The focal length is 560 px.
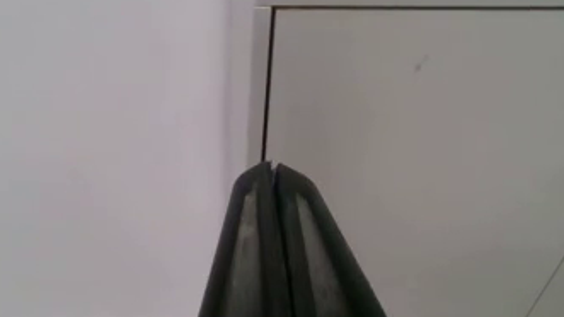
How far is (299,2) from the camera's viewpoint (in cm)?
25.8

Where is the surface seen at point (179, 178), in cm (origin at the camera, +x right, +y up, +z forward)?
(-12.1, -2.3, 63.2)

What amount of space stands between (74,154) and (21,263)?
0.664ft

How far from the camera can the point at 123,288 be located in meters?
0.742

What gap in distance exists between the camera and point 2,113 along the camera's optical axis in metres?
0.557

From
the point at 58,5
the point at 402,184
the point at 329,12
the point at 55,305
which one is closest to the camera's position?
the point at 329,12

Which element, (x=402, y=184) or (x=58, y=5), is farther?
(x=58, y=5)

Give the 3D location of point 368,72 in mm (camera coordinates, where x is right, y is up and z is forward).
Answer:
(42, 43, 287)

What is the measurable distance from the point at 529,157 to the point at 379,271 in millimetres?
122

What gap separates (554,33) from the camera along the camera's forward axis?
0.960 feet

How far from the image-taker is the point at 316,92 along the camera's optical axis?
0.289m

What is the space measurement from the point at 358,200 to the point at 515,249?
0.442 feet

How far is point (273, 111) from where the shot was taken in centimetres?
29.2

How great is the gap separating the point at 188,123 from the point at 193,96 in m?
0.034

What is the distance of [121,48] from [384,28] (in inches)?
13.14

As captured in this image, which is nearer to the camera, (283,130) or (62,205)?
(283,130)

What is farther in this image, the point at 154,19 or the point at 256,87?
the point at 154,19

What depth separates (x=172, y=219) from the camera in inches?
26.39

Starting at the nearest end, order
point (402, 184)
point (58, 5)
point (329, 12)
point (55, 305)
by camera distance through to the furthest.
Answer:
point (329, 12)
point (402, 184)
point (58, 5)
point (55, 305)

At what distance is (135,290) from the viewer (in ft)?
2.453

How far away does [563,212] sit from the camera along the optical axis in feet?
1.251

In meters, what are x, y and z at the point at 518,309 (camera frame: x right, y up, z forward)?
(0.187, -0.121, 0.449)

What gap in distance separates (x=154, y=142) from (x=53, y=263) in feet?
0.798
